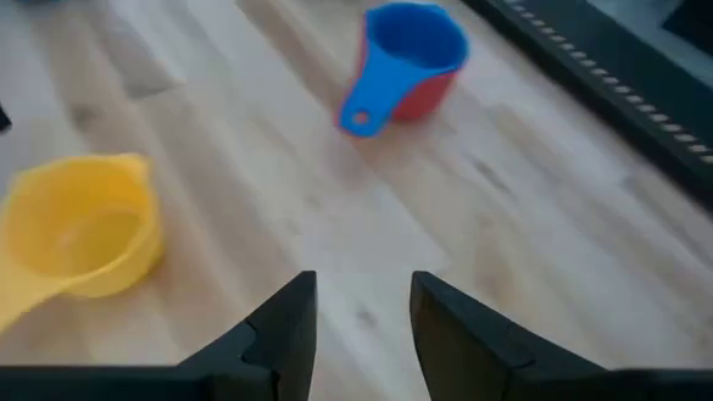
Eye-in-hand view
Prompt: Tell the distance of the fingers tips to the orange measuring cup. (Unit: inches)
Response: 8.4

